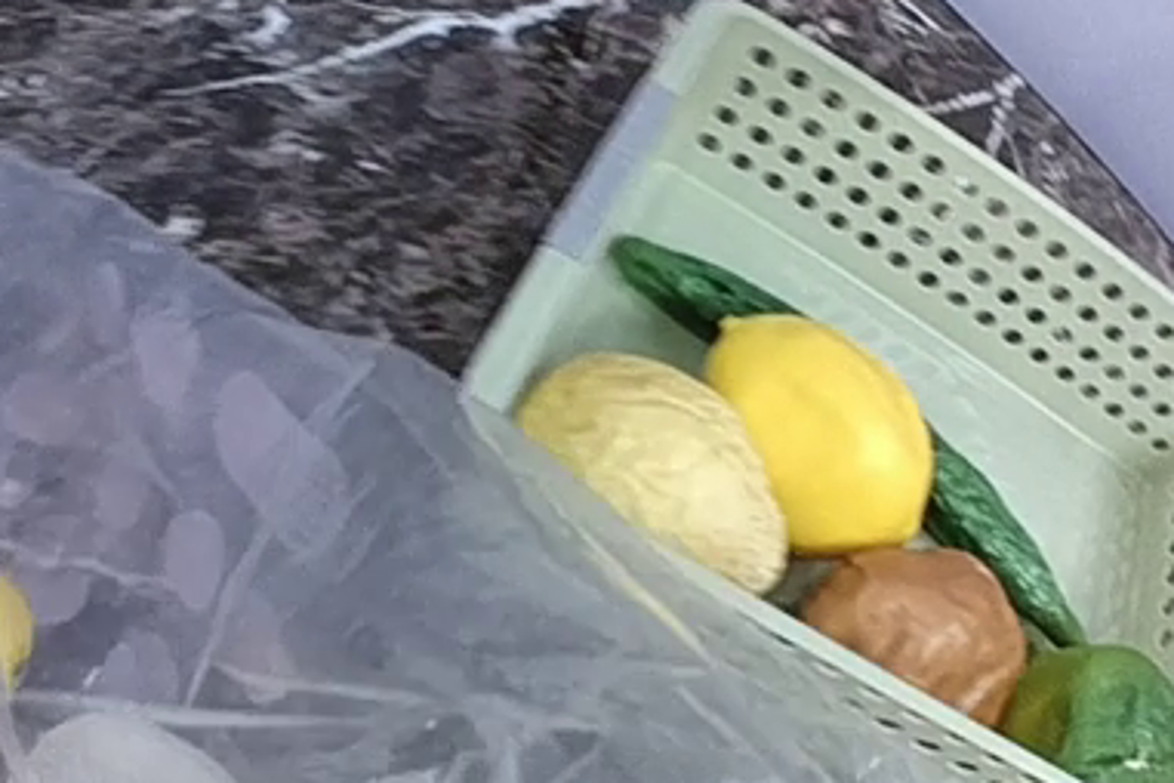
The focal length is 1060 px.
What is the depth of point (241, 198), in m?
0.362
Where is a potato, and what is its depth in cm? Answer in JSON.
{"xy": [913, 627], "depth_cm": 27.3}
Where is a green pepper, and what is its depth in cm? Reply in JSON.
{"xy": [1098, 719], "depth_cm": 27.5}
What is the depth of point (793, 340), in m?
0.311
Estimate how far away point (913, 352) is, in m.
0.397
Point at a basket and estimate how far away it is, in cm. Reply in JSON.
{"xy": [1030, 275], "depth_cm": 36.3}
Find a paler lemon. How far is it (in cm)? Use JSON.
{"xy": [657, 470], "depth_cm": 26.7}
